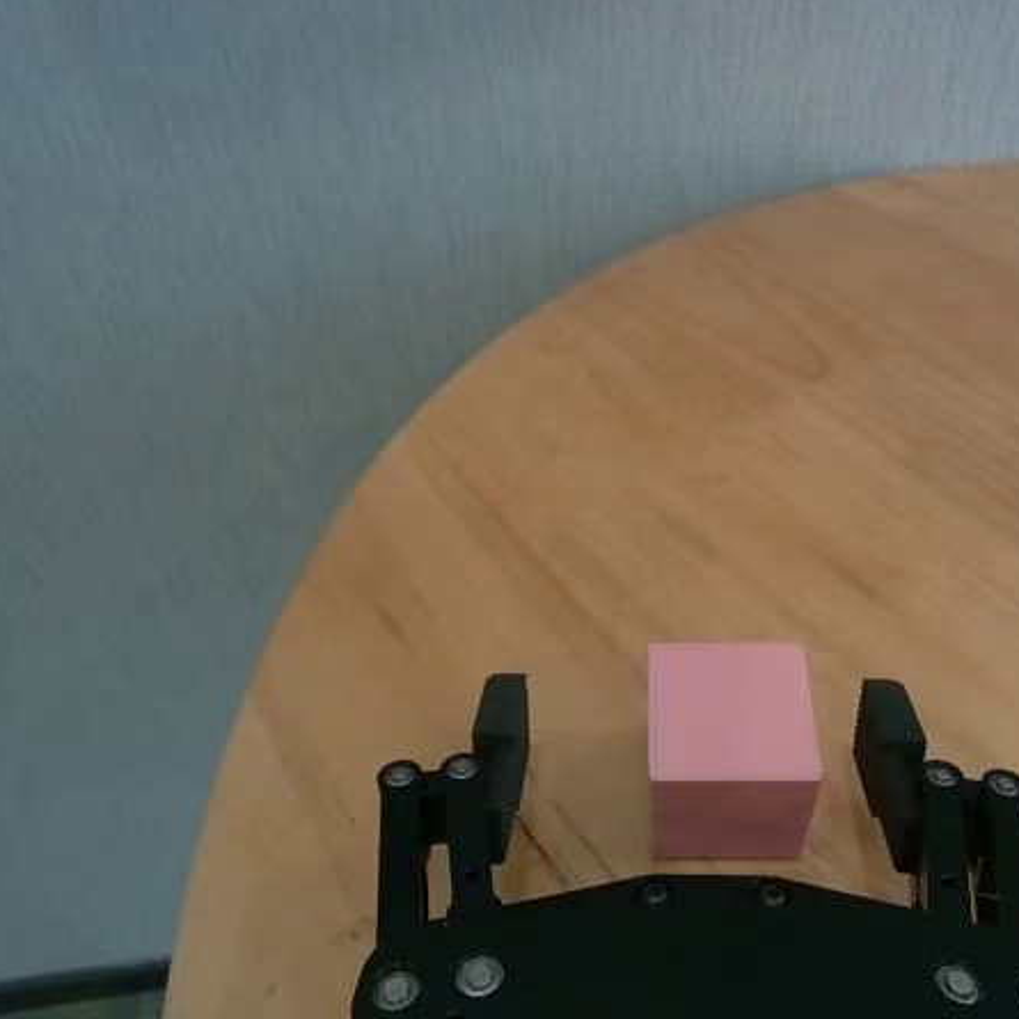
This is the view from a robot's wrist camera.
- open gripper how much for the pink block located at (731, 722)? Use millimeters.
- 30 mm or so.
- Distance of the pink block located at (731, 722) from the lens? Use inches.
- I'd estimate 6.4 in.
